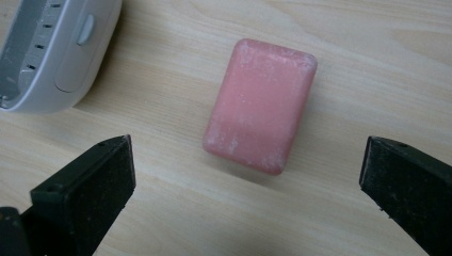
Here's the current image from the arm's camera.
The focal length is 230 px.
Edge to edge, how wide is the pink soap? Around 5.0 centimeters across.
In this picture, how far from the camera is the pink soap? That's 13.7 centimeters.
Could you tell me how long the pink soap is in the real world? That's around 7.3 centimeters.
